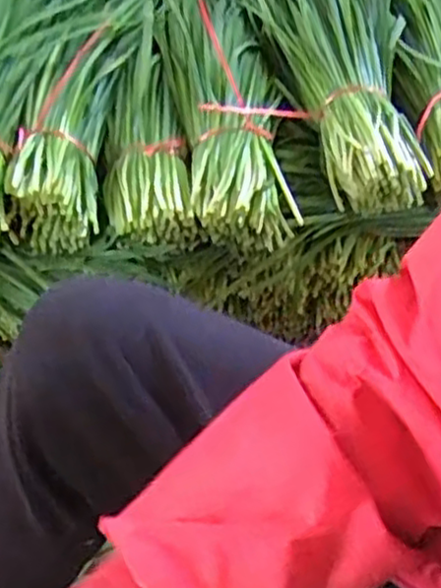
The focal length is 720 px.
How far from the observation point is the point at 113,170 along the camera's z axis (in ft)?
2.442

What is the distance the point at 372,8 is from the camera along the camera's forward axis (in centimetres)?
81.9

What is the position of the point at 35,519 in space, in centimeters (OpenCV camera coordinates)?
(-12.4, 15.1, 48.1)

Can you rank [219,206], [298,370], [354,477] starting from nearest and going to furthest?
[354,477], [298,370], [219,206]

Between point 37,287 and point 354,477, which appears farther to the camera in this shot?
point 37,287

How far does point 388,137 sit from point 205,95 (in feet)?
0.640

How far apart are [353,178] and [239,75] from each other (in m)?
0.179

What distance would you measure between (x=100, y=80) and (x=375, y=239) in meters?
0.336

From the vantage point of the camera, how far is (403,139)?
2.353 feet

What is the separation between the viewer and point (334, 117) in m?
0.732

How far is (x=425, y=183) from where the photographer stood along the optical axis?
2.389 feet

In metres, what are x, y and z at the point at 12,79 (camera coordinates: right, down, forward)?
(-0.204, -0.210, 0.742)

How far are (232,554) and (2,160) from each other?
51.8 centimetres

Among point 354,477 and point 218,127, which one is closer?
point 354,477

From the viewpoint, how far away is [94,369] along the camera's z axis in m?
0.449

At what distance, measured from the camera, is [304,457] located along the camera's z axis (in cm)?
32.3

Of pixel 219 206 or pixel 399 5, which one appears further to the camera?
pixel 399 5

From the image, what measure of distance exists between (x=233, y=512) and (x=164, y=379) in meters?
0.167

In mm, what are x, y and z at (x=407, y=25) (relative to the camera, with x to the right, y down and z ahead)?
(208, -298, 815)

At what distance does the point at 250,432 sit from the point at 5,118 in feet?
1.635

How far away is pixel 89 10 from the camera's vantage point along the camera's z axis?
81.9 centimetres

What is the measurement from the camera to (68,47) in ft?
2.551

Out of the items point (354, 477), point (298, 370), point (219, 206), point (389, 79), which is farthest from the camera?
point (389, 79)
